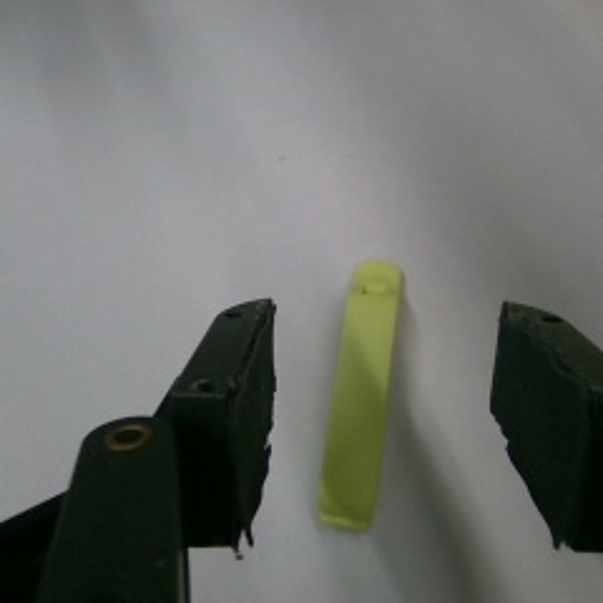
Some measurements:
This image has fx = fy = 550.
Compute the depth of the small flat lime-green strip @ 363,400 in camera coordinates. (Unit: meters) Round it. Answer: 0.13 meters.
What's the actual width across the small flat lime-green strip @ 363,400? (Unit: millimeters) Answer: About 13 millimeters, judging by the image.
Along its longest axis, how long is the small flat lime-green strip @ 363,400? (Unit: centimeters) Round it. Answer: Probably 7 centimeters.
